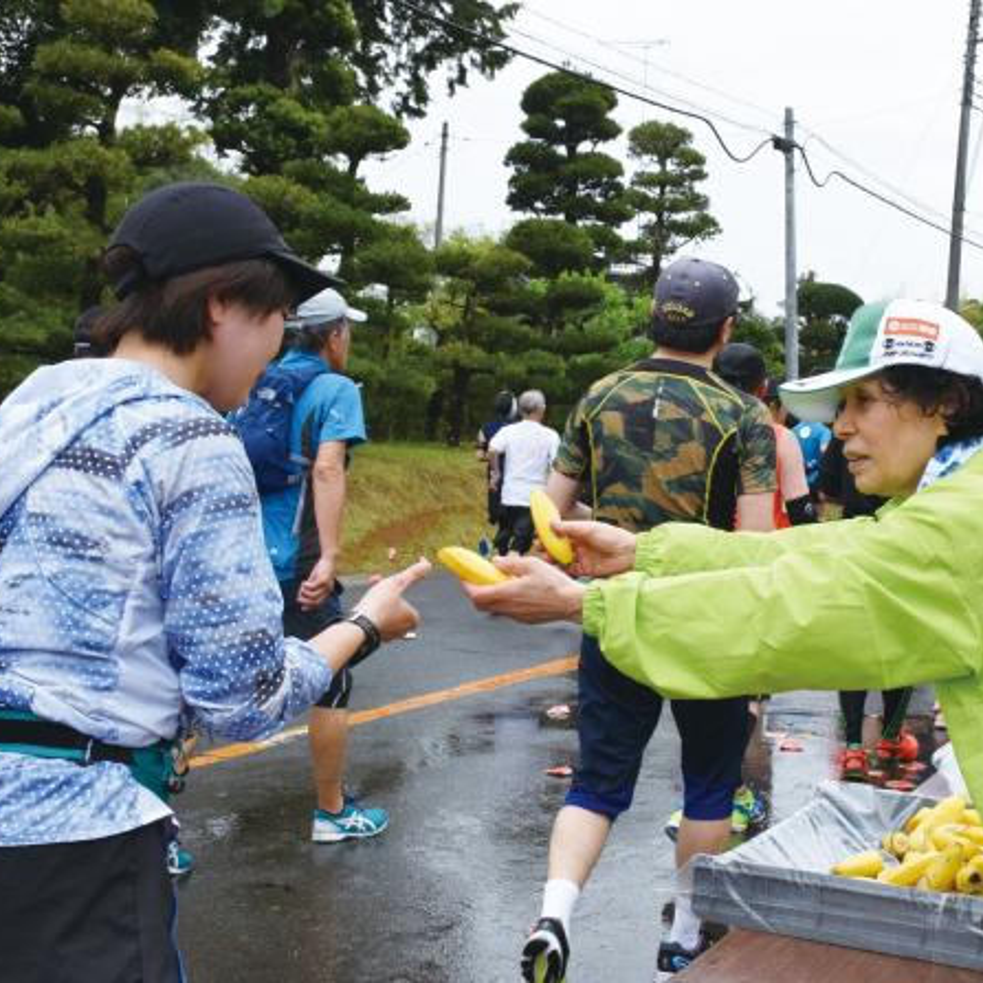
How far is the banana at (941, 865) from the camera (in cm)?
336.7
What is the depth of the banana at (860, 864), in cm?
366.3
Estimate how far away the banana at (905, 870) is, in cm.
344.9
